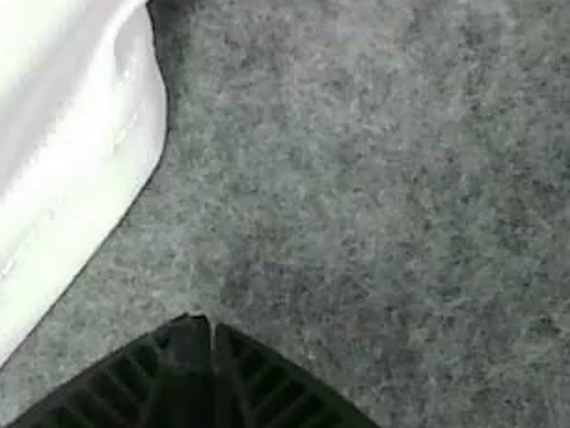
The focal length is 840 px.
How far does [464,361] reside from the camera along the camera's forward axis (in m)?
0.145

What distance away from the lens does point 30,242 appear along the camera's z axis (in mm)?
150

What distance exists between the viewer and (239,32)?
0.492 ft

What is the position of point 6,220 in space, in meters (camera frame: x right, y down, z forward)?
(-0.050, 0.001, 0.150)

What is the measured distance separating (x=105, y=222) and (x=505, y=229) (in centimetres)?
7.0

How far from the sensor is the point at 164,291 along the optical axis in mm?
148

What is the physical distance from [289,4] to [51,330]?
72 millimetres

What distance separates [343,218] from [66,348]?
54 mm

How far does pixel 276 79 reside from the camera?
0.491 ft

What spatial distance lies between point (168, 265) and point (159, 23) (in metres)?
0.044

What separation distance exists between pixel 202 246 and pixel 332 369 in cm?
3.1

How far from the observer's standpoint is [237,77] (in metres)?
0.150

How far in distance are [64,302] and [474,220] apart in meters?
0.073

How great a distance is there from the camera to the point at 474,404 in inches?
5.70

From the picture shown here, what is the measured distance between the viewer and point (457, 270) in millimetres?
147

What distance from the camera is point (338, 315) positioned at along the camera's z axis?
146 mm

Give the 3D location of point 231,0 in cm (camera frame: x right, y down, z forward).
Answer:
(-1.0, -3.8, 15.0)

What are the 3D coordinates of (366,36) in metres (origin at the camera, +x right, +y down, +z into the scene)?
(0.014, -0.032, 0.150)
